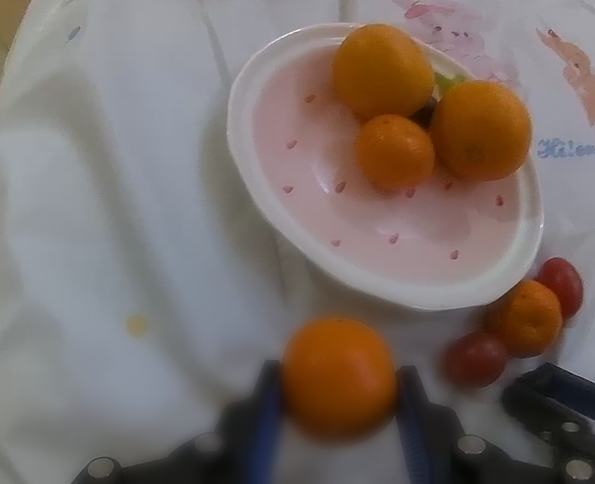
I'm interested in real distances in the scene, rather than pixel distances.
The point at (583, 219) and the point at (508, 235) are 88 mm apart.
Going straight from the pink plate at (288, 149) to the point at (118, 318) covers 122 mm.
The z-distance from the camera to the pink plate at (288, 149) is 199 mm.
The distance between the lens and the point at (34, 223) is 145 mm.
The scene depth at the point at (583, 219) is 213 mm.
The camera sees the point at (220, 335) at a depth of 154 mm.
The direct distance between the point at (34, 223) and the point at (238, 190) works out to 105 mm.
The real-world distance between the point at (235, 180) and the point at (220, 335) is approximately 75 mm.
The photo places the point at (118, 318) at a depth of 145 mm.
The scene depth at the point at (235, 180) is 181 mm.
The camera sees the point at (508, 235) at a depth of 195 mm.
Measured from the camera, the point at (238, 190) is 180 mm away.
